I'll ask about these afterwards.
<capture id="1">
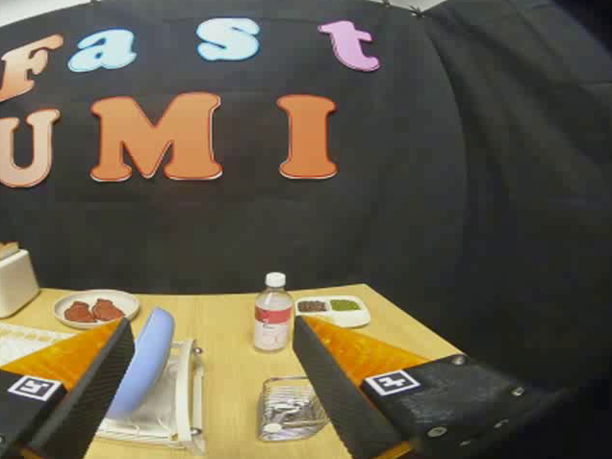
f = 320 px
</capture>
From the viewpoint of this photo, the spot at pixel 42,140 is 56.5 cm away.
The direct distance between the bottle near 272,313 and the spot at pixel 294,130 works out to 50.4 cm.
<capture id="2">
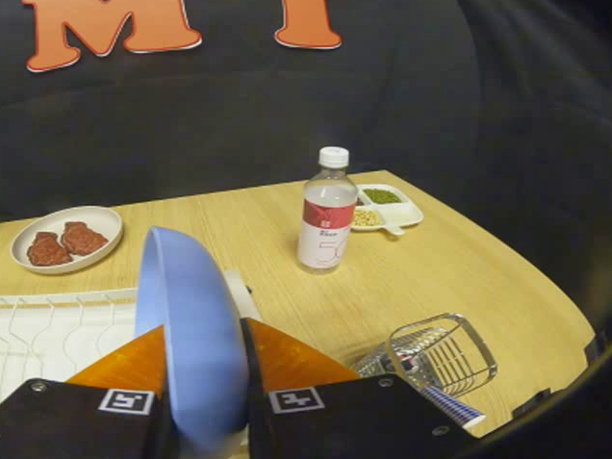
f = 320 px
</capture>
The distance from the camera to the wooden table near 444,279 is 38.1 cm.
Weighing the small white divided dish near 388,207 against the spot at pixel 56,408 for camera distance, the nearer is the spot at pixel 56,408.
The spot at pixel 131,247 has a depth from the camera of 40.2 cm.
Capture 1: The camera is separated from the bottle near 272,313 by 46.3 cm.
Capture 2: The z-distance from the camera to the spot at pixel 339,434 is 6.0 cm.
